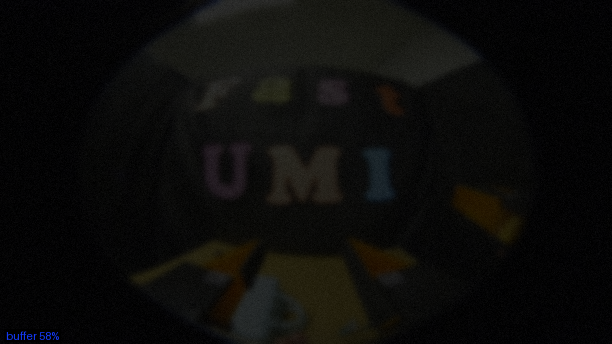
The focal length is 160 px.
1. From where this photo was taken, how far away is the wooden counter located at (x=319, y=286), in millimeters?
432
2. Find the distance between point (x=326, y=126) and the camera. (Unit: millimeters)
693
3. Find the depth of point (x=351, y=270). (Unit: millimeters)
105
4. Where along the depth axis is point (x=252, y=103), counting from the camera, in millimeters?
684
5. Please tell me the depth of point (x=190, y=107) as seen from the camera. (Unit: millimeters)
661
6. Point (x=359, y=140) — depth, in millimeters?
695
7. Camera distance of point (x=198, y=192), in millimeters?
671
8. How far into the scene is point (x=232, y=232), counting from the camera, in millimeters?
675
